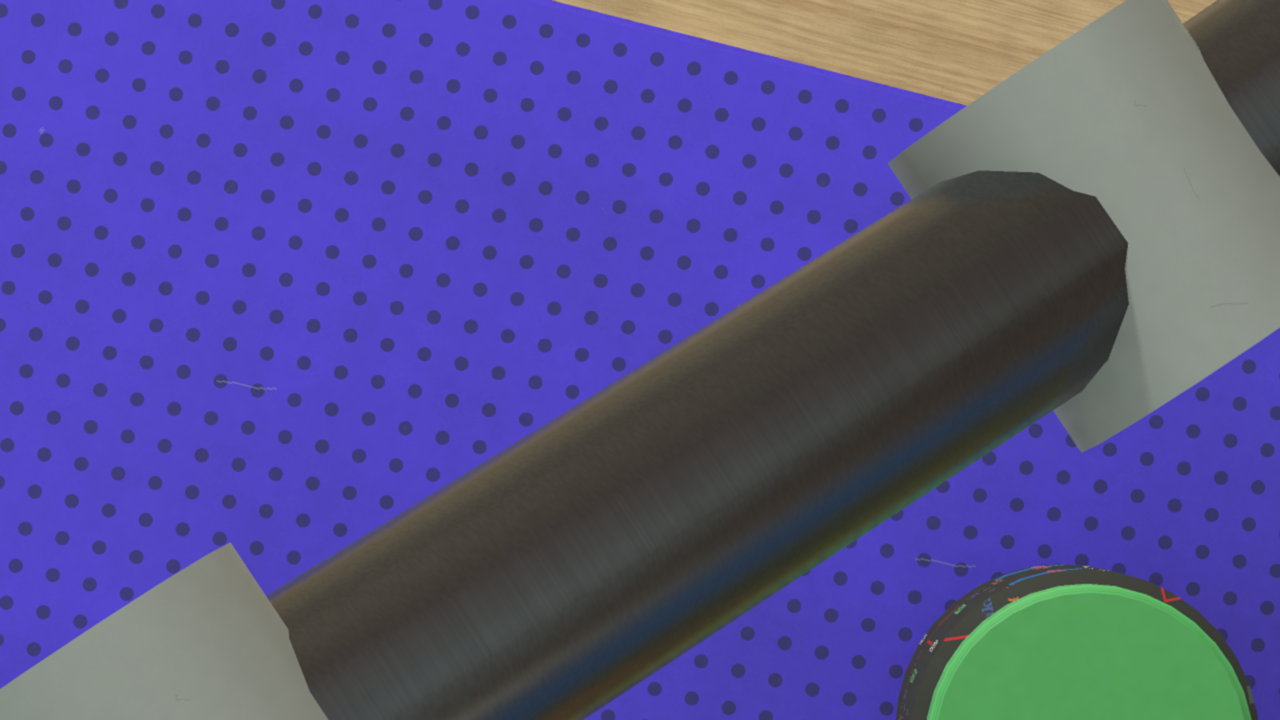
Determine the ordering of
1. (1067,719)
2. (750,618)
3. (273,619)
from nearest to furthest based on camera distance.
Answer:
(273,619) < (1067,719) < (750,618)

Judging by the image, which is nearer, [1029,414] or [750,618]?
[1029,414]

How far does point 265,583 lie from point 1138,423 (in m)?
0.241

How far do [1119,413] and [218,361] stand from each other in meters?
0.437

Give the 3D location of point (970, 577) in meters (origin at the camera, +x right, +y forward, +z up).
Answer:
(0.090, 1.442, -0.059)

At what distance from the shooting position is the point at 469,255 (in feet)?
4.739

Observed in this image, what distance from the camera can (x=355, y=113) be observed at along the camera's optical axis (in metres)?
1.445

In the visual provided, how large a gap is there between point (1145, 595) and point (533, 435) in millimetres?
367

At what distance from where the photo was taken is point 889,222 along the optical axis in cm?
104.7

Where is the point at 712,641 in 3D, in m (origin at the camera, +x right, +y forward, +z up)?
(0.020, 1.442, -0.076)

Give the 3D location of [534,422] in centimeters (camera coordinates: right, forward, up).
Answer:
(-2.9, 144.3, -1.7)

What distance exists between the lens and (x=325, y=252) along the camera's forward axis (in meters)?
1.445

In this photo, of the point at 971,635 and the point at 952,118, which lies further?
the point at 971,635

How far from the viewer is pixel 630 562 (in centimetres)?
97.7

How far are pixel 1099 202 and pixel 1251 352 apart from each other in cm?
40.0

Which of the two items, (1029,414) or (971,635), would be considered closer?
(1029,414)

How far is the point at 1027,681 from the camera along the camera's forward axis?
1333mm

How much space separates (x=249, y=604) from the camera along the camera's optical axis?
36.95 inches

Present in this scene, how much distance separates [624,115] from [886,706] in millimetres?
175

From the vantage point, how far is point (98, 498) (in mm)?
1443

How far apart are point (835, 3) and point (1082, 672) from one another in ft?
3.569

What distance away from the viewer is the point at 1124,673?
1333 millimetres

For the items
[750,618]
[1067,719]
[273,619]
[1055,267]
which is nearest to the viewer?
[273,619]
